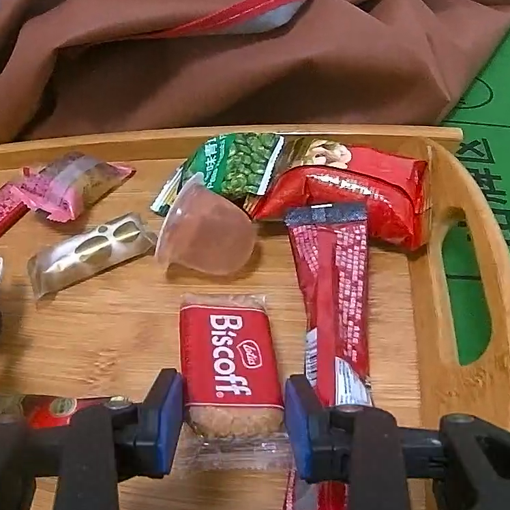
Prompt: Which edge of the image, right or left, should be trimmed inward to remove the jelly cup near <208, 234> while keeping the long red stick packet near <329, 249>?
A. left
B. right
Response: A

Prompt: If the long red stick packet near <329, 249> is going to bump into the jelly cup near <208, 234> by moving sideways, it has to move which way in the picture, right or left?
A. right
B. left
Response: B

